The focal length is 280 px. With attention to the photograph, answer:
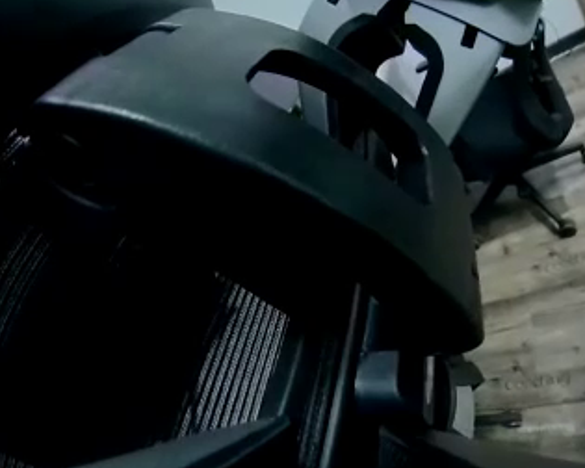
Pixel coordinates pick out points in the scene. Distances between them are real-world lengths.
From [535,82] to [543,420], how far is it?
98.1 centimetres

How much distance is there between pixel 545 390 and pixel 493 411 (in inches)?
6.95

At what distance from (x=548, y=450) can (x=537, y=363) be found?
269 mm

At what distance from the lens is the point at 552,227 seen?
79.3 centimetres

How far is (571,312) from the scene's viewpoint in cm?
59.0

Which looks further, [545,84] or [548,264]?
[548,264]

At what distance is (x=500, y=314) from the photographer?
0.794 m

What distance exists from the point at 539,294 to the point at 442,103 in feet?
3.233

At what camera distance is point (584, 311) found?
21.99 inches

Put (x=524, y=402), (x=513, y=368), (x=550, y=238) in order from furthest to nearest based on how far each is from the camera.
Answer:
(x=550, y=238)
(x=513, y=368)
(x=524, y=402)

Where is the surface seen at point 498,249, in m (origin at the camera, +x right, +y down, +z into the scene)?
(0.825, 0.037, 0.949)

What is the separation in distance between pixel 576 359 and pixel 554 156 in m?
0.808

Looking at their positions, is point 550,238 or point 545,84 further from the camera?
point 550,238

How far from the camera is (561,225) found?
72.3 centimetres

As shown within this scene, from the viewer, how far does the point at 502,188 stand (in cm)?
96.0

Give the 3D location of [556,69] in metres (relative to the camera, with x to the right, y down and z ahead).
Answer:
(1.460, -1.051, 1.131)

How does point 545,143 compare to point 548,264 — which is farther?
point 548,264

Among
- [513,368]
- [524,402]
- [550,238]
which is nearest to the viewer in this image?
[524,402]

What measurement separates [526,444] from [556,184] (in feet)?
3.272

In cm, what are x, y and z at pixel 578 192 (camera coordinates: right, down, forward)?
(107.5, -21.6, 76.2)

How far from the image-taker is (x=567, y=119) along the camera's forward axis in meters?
0.594

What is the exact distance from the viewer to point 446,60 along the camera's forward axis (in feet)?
0.393

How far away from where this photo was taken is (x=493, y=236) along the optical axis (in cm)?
100.4
